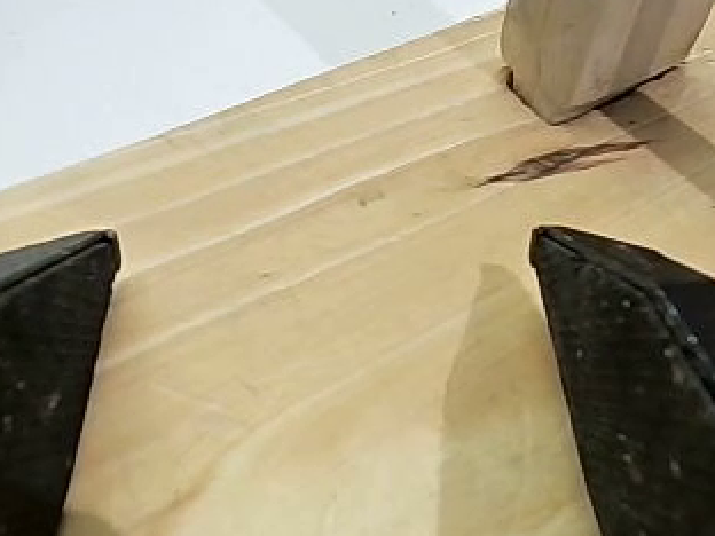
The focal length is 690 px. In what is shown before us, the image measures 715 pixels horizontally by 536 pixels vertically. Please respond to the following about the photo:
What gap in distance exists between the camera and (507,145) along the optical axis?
132mm

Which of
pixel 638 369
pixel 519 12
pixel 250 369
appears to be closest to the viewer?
pixel 638 369

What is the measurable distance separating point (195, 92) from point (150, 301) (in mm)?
57

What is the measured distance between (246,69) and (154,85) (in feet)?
0.066

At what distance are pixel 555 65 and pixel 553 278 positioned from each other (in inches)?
2.08

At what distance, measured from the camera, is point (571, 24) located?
12.4 centimetres

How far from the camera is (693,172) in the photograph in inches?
5.08

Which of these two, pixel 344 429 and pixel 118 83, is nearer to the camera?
pixel 344 429

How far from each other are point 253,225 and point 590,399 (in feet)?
0.191

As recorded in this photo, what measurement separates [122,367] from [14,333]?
2.9 centimetres

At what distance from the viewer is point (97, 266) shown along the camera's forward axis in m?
0.094

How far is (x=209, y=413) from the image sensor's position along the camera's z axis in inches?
3.75

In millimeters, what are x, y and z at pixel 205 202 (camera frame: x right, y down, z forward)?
(-27, -11, 119)

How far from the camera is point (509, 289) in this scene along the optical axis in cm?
11.2

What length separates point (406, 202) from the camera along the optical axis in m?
0.121

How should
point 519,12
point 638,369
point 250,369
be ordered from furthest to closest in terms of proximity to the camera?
1. point 519,12
2. point 250,369
3. point 638,369

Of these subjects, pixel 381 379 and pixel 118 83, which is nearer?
pixel 381 379

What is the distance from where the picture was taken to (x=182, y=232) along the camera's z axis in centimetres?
11.5

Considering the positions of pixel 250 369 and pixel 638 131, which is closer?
pixel 250 369

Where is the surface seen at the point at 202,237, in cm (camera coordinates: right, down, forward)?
(-2.6, -0.5, 11.4)

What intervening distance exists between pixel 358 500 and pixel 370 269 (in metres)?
0.036

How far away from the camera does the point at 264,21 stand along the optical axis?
15.9 cm

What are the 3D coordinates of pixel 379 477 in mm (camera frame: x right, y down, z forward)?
(3, 27, 92)
